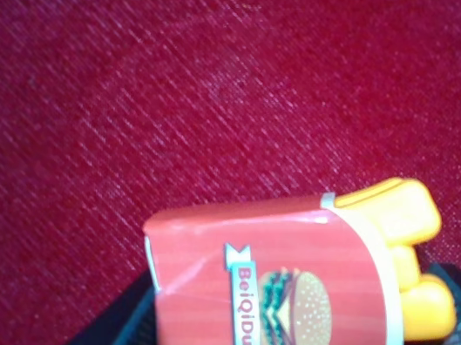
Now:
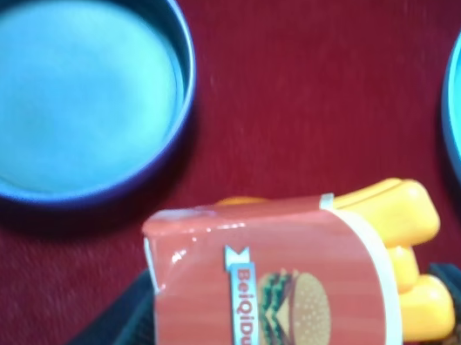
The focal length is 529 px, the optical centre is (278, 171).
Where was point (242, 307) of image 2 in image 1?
moved
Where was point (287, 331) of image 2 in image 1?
moved
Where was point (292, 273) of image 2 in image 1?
moved
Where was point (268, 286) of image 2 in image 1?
moved
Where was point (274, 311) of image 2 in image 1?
moved
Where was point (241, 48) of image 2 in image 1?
out of view
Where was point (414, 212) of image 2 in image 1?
moved
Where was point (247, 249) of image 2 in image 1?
moved
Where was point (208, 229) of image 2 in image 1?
moved
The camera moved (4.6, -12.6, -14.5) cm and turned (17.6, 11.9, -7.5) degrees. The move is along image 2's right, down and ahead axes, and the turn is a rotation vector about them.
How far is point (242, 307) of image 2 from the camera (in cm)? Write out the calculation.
Same point in image 1: it moved, so can't triangulate
Depth by eye ≈ 9.1 cm
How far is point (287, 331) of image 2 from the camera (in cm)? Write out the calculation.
Same point in image 1: it moved, so can't triangulate
Depth by eye ≈ 9.0 cm
